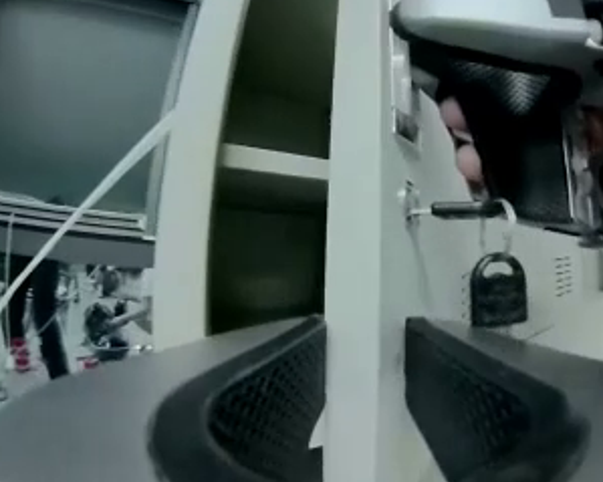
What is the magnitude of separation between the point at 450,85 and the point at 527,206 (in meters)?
0.066

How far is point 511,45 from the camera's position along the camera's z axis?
7.7cm

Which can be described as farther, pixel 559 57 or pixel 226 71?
pixel 226 71

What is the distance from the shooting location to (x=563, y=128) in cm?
9.9

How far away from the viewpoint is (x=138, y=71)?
82.5 centimetres

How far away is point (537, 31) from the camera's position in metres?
0.067

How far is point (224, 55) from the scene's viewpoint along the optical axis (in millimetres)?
198

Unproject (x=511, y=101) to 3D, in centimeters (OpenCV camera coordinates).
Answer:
(9.0, -5.8, 10.2)

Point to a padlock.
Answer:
[495, 289]

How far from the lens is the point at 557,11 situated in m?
0.061

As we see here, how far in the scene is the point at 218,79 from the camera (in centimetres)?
19.8

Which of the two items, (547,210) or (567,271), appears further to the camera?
(567,271)

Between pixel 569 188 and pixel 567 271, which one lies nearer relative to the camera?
pixel 569 188

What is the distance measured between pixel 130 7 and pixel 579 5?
1.182 m

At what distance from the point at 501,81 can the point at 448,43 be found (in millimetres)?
30

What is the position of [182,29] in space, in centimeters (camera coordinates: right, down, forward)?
(-42.7, -67.5, 84.6)

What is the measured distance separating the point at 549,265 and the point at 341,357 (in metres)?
0.405

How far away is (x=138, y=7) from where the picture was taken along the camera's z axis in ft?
2.547
